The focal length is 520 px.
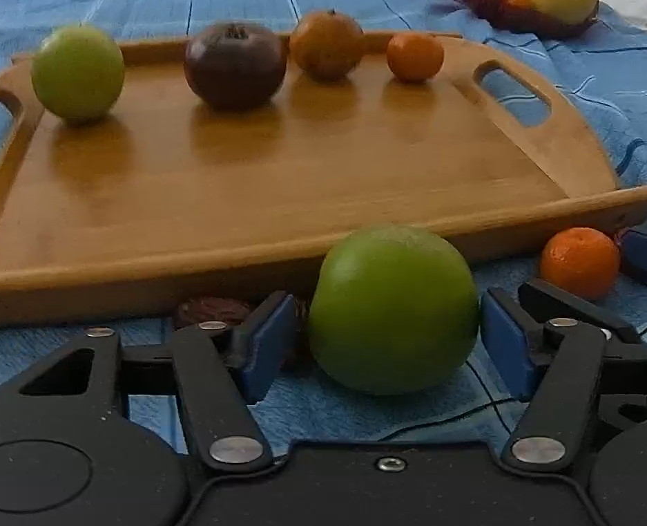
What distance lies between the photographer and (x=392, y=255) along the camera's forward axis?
0.159 meters

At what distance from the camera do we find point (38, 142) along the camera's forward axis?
0.890ft

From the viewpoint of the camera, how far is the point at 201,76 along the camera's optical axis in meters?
0.286

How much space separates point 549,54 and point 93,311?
1.565ft

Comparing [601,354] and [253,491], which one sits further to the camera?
[601,354]

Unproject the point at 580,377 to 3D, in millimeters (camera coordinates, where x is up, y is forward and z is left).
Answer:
(-21, 77, -42)

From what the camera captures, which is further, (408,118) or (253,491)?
(408,118)

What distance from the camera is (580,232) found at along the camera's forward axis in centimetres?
20.6

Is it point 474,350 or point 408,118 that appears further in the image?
point 408,118

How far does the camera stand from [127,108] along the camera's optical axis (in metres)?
0.303

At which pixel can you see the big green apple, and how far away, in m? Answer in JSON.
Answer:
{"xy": [395, 308], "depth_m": 0.153}

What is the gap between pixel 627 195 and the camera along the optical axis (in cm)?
23.0

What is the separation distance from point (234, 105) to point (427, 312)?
20.0 cm

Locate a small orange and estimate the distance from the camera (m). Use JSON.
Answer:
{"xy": [414, 57], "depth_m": 0.338}

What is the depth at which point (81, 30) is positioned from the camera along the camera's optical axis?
26.1 centimetres

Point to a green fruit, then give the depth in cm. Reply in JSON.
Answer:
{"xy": [78, 74], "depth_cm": 25.8}

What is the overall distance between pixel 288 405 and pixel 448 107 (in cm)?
24.1

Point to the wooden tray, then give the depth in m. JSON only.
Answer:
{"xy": [281, 182], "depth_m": 0.257}

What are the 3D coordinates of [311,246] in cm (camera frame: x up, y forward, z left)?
(0.6, 19.4, 0.4)

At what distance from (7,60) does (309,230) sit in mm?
337

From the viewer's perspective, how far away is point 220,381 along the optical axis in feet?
0.281
